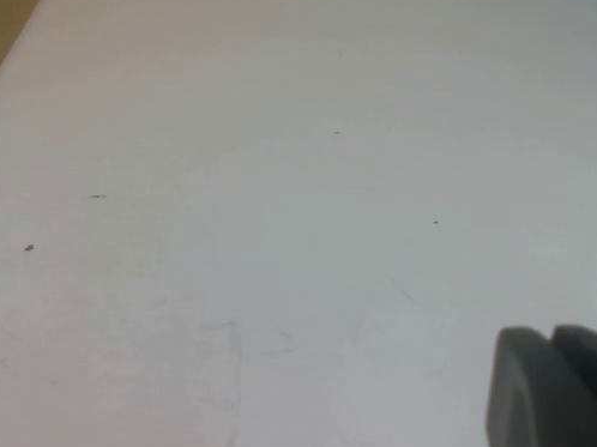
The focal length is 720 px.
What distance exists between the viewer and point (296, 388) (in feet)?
0.89

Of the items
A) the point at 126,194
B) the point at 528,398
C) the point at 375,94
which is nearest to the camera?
the point at 528,398

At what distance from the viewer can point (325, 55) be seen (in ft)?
1.57

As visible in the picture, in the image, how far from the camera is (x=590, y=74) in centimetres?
47.5

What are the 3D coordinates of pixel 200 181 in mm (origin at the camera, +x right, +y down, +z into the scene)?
(-50, -21, 366)

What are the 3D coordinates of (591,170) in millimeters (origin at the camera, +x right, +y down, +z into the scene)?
(154, -28, 392)

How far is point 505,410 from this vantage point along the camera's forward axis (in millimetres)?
112

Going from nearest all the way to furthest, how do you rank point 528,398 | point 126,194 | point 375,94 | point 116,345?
point 528,398 → point 116,345 → point 126,194 → point 375,94

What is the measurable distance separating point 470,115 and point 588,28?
163 millimetres

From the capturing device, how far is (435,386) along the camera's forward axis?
275mm

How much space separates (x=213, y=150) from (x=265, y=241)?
0.08m

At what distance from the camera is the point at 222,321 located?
0.29 m

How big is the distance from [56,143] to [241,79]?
123 millimetres

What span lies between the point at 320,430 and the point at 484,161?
197mm

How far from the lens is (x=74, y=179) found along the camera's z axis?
0.36 m

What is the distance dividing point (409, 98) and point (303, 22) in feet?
0.39

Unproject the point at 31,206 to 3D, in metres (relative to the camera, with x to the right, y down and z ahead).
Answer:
(-0.128, -0.008, 0.344)

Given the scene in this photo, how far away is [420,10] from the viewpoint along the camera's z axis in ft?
1.77

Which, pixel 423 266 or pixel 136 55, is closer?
pixel 423 266

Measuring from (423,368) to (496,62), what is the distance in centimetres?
27.0

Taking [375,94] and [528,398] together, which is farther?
[375,94]

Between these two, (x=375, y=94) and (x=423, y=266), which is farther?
(x=375, y=94)

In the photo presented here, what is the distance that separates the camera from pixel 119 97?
0.42 m
